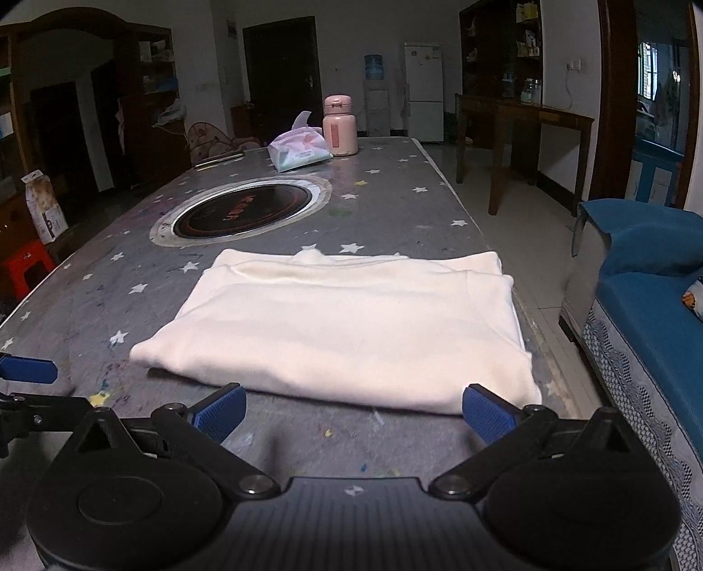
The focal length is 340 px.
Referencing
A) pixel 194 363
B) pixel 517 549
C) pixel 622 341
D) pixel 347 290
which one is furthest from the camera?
pixel 622 341

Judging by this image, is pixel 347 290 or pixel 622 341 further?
pixel 622 341

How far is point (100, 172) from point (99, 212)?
0.82 m

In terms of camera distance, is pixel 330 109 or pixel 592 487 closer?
pixel 592 487

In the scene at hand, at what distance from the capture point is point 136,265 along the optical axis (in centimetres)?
38.4

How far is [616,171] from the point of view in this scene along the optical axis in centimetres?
166.1

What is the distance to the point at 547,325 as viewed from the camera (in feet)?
3.84

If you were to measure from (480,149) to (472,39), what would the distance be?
1635 millimetres

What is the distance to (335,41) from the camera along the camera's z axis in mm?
3800

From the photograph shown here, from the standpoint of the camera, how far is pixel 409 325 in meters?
0.22

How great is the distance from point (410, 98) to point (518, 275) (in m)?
3.38

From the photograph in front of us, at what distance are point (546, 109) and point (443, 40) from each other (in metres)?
3.08

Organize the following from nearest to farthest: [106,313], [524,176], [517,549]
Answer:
[517,549]
[106,313]
[524,176]

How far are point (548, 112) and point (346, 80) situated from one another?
130.18 inches

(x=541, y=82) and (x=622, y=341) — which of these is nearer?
(x=622, y=341)

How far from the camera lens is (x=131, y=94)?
2.68 meters

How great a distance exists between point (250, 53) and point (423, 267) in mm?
5130

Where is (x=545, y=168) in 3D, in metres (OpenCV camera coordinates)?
(1.682, -1.045, 2.442)

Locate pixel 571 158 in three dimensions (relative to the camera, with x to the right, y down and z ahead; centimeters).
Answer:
(166.1, -98.7, 200.9)

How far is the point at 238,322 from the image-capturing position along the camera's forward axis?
227 mm

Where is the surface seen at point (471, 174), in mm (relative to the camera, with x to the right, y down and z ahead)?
(1126, -1055, 2899)

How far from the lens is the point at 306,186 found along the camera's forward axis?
1.915ft

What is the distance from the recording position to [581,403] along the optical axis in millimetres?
837
